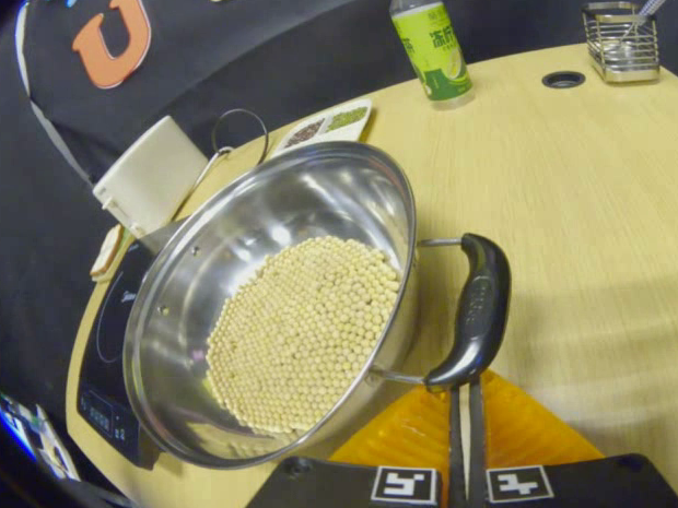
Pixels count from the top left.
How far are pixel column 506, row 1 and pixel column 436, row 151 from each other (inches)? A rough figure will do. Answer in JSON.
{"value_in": 18}
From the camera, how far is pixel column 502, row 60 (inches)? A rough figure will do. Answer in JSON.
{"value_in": 17}
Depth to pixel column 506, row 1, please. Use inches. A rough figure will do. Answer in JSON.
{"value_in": 17}
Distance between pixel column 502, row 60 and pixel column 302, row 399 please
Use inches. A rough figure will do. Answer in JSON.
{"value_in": 22}
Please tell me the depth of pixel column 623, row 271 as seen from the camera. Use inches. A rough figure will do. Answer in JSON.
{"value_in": 6}
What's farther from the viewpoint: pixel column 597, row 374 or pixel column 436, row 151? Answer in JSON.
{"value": "pixel column 436, row 151"}
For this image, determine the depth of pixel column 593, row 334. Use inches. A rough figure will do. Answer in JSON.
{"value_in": 6}
